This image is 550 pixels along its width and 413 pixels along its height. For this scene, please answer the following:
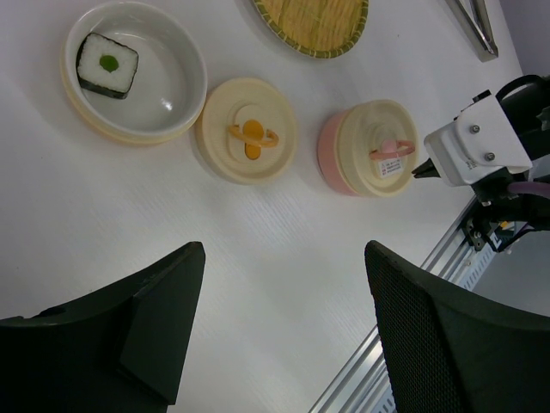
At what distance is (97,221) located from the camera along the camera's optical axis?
0.307 m

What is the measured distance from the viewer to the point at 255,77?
384 millimetres

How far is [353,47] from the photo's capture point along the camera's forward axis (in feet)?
1.498

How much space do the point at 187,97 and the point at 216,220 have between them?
5.07 inches

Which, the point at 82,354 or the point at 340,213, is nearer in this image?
the point at 82,354

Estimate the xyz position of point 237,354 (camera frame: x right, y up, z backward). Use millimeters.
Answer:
(-47, -168, -380)

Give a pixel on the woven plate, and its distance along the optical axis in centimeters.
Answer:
(314, 21), 41.1 centimeters

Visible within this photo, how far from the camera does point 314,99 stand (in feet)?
1.395

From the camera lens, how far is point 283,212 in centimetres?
40.6

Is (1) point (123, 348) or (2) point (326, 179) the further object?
(2) point (326, 179)

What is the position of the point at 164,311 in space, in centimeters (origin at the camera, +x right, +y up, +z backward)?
(-3.6, -3.2, -10.3)

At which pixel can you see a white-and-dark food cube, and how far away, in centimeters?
(107, 64), 27.7 centimeters

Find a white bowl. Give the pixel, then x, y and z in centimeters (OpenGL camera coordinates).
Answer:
[180, 95], at (-9.5, 10.8, -32.4)

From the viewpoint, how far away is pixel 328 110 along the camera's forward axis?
437mm

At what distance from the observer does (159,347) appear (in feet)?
0.328

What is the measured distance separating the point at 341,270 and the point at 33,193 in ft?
1.157

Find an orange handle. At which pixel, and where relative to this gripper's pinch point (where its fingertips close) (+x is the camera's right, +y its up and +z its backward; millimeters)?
[271, 143], offset (-9, 86, -202)

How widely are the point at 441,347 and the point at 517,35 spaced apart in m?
0.829

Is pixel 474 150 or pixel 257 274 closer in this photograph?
pixel 474 150

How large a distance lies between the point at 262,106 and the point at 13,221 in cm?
25.7

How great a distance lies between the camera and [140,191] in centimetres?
32.5
